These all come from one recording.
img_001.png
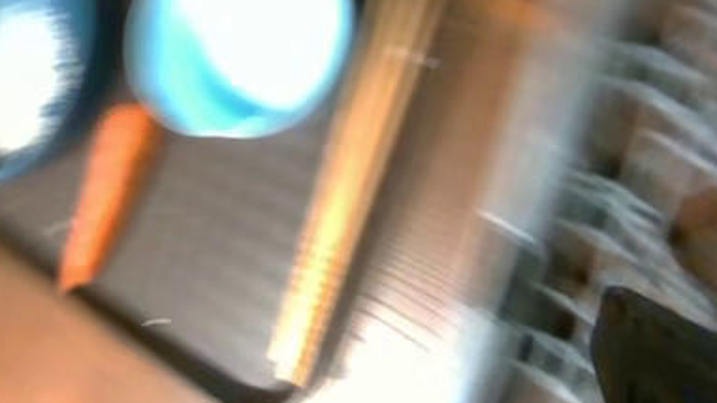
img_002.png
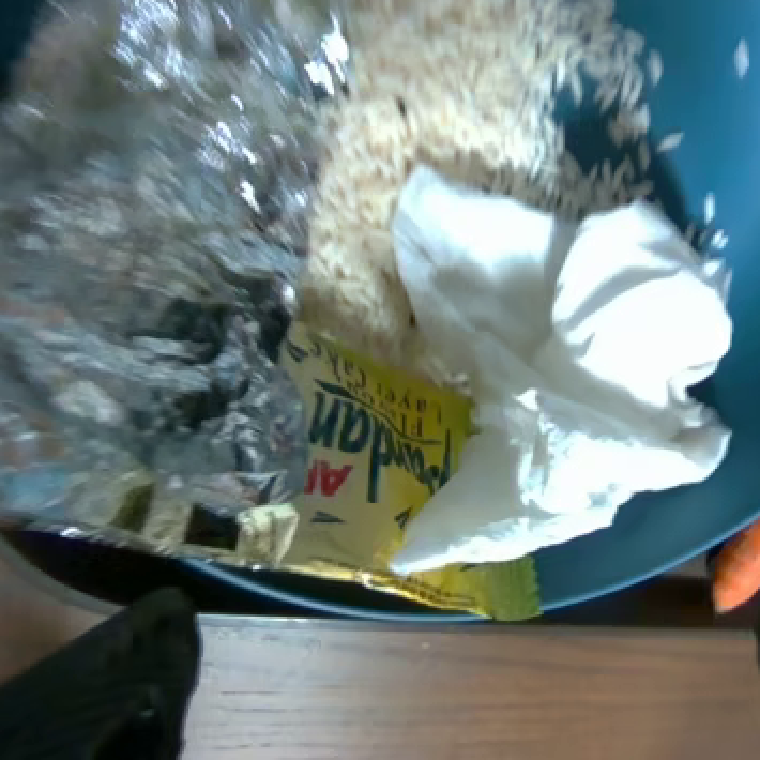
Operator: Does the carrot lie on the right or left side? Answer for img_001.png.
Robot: left
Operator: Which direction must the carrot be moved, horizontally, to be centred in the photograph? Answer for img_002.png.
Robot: left
